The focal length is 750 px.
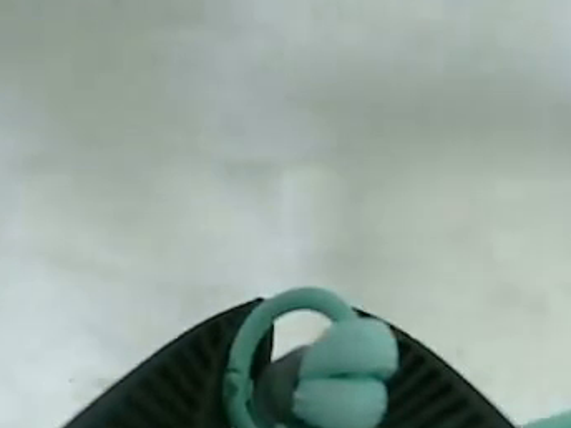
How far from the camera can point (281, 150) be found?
0.527 ft

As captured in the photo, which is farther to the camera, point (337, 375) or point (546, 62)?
point (546, 62)

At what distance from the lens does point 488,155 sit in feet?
0.541

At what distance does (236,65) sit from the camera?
0.153 m

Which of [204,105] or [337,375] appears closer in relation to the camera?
[337,375]

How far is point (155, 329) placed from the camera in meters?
0.172

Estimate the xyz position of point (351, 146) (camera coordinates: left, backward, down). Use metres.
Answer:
(-0.014, -0.161, -0.015)

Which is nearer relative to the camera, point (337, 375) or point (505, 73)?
point (337, 375)

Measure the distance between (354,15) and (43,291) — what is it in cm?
8.9

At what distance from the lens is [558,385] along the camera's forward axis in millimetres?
188

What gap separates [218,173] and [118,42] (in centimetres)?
3.3

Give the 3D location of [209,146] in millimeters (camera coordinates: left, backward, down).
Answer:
(16, -159, -14)

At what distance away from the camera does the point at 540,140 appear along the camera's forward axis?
0.165m

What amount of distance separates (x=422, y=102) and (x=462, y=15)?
0.019 meters

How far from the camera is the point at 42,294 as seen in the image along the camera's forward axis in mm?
168

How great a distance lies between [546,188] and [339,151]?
0.049 metres

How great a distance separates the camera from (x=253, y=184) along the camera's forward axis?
16.3cm

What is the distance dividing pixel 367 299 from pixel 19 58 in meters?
0.091

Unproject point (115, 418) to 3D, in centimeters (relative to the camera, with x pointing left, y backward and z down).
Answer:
(2.2, -10.1, 2.7)

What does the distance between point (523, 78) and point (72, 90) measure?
0.094 m

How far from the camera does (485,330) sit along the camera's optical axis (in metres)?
0.181
